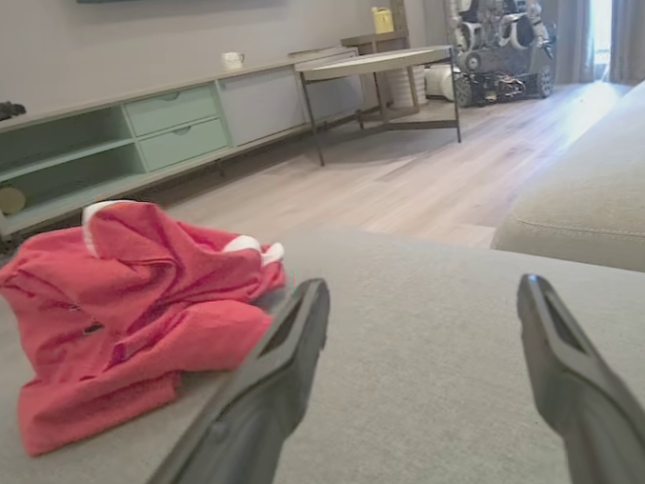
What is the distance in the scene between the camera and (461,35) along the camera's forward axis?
11.267 feet

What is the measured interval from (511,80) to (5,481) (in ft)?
10.99

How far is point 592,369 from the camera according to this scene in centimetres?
7.1

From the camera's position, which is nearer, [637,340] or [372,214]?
[637,340]

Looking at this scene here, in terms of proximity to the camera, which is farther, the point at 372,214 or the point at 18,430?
the point at 372,214

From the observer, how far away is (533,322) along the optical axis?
8.6 centimetres

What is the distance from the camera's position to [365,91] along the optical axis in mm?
3047

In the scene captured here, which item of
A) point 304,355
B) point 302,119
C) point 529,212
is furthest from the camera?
point 302,119

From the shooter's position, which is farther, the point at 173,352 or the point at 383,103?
the point at 383,103

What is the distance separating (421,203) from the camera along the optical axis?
1.66m

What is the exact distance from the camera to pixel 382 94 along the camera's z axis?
10.603 ft

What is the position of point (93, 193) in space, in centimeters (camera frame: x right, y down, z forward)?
(-89.6, -19.0, 207.9)

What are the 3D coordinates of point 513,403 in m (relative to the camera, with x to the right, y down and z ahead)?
(0.109, 0.093, 0.252)

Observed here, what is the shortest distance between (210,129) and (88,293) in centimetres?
210.9

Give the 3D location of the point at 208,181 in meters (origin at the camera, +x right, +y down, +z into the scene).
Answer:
(-0.578, -0.313, 2.610)

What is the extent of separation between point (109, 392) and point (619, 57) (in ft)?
12.33

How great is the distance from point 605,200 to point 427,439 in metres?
0.45

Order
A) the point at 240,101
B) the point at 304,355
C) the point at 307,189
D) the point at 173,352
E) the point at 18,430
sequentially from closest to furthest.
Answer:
the point at 304,355 < the point at 173,352 < the point at 18,430 < the point at 307,189 < the point at 240,101

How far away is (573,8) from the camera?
310.0 cm

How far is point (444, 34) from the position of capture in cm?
373.1

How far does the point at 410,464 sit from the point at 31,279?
0.947 ft

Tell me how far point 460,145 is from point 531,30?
4.518ft

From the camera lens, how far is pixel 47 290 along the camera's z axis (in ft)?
1.20
